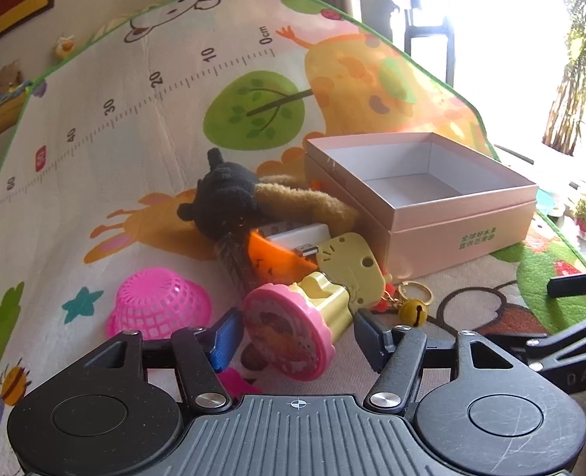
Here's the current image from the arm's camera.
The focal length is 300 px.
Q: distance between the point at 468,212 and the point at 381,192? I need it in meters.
From the point at 468,212 to the point at 381,192 it is 0.159 m.
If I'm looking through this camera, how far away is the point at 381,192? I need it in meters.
Looking through the camera, the point at 381,192 is about 0.354 m away.
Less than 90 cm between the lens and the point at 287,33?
Yes.
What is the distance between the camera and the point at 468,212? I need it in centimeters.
From where the picture was taken, the point at 468,212 is about 20.2 cm away.
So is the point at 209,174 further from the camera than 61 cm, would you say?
No.
